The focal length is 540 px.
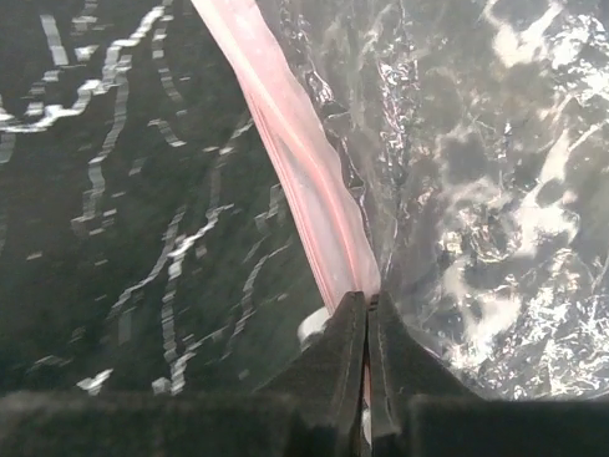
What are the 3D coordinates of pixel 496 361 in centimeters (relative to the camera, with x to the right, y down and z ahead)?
(6.2, 4.3, 16.9)

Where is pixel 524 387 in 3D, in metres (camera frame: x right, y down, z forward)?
(0.071, 0.052, 0.167)

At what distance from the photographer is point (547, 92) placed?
0.152 metres

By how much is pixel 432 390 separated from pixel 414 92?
10.9cm

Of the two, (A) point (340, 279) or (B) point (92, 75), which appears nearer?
(A) point (340, 279)

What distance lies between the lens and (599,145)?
15.0 cm

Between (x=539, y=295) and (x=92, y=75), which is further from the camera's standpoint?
(x=92, y=75)

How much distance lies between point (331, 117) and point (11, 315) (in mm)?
149

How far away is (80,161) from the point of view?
0.204 meters

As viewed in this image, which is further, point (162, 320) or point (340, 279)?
point (162, 320)

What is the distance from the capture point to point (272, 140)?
180 mm

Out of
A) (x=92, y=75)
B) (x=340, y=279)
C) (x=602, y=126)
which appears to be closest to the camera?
(x=602, y=126)

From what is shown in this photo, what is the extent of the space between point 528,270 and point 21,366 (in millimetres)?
196

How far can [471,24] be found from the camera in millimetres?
156

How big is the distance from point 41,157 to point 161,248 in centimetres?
5.6

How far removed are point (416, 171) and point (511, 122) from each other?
0.032 m

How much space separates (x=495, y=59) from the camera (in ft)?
0.510

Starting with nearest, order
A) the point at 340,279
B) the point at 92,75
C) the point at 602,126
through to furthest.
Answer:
1. the point at 602,126
2. the point at 340,279
3. the point at 92,75

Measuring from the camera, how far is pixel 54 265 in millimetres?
215

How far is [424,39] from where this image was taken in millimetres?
161

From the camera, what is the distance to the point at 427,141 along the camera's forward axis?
6.50 inches

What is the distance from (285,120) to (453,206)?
0.060 meters

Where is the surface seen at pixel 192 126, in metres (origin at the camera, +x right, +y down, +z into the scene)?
(-0.037, -0.034, 0.189)
